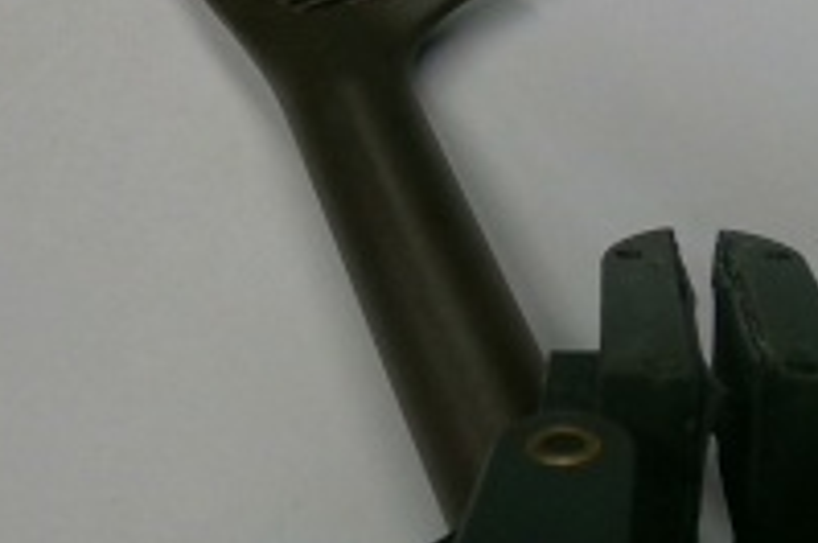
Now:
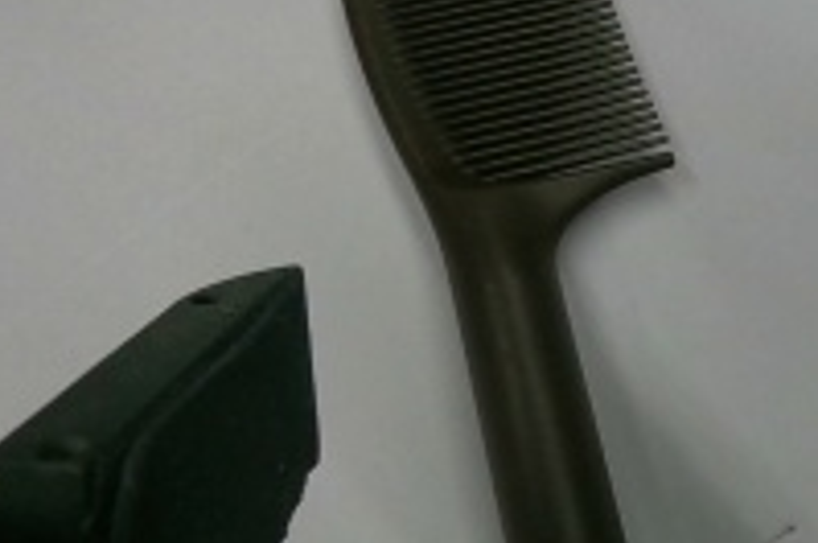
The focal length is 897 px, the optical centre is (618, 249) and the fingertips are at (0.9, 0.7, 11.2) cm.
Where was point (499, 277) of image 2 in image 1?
[338, 86]
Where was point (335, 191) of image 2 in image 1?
[153, 78]
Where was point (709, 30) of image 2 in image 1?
out of view
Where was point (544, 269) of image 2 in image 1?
[393, 81]
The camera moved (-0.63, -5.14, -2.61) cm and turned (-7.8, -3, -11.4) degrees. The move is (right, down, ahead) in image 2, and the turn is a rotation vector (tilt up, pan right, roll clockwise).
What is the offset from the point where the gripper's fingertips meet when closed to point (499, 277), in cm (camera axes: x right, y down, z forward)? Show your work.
Match in image 1: (338, 86)
Lens distortion: small
With the camera's turn undone = (338, 86) rotated by (7.8, 3, 11.4) degrees = (429, -90)
Shift in y = -90 - 277 = -367 px
Pixels from centre = -90 - 249 = -339 px
Depth = (focal length * move down - pixels from centre * move ahead) / shift = (897 * (-5.14) - (-339) * (-2.61)) / (-367) = (-4610.58 - 884.79) / (-367) = -5495.37 / (-367) = 15.0 cm
Right of the camera = (x - centre x) * depth / focal length = (499 - 618) * 15.0 / 897 = -2.0 cm
Down from the camera = (y - centre y) * depth / focal length = (277 - 249) * 15.0 / 897 = 0.5 cm
Offset = (right, down, depth) - fingertips = (-2.0, 0.5, 15.0) - (0.9, 0.7, 11.2) = (-2.9, -0.2, 3.8) cm
Between the fingers? no
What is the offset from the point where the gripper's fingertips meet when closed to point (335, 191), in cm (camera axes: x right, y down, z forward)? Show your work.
Match in image 1: (153, 78)
Lens distortion: small
With the camera's turn undone = (153, 78) rotated by (7.8, 3, 11.4) degrees = (248, -133)
Shift in y = -133 - 191 = -324 px
Pixels from centre = -133 - 249 = -382 px
Depth = (focal length * move down - pixels from centre * move ahead) / shift = (897 * (-5.14) - (-382) * (-2.61)) / (-324) = (-4610.58 - 997.02) / (-324) = -5607.6 / (-324) = 17.3 cm
Right of the camera = (x - centre x) * depth / focal length = (335 - 618) * 17.3 / 897 = -5.5 cm
Down from the camera = (y - centre y) * depth / focal length = (191 - 249) * 17.3 / 897 = -1.1 cm
Offset = (right, down, depth) - fingertips = (-5.5, -1.1, 17.3) - (0.9, 0.7, 11.2) = (-6.4, -1.8, 6.1) cm
Between the fingers? no
